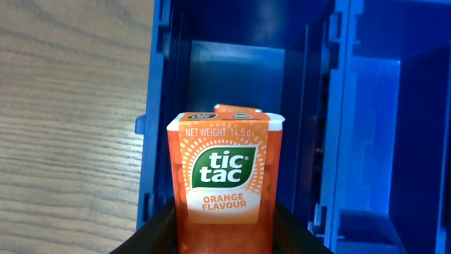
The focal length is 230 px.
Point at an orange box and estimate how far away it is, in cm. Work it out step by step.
Location: (224, 144)
Endpoints: (173, 183), (276, 183)
Span in pixels = 276 − 173 = 103 px
Real span ≈ 3.5 cm
Depth = focal length × real span ÷ span in pixels = 230 × 3.5 ÷ 103 = 7.8 cm
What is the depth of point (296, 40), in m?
0.18
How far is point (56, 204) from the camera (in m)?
0.20
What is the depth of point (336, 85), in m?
0.12
